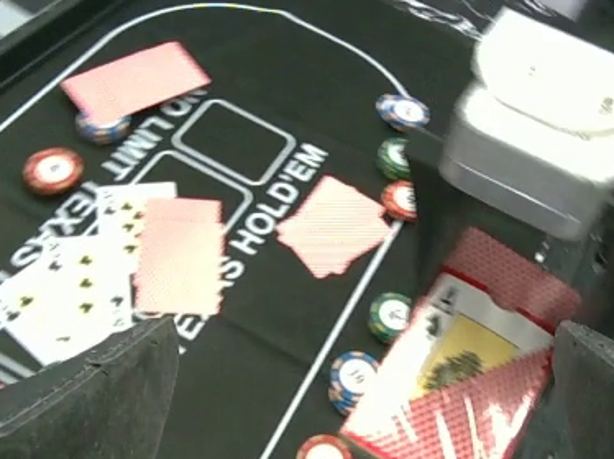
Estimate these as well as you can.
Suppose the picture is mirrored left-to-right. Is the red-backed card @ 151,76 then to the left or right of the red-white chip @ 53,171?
left
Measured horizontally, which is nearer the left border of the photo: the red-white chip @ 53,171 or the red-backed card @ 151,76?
the red-white chip
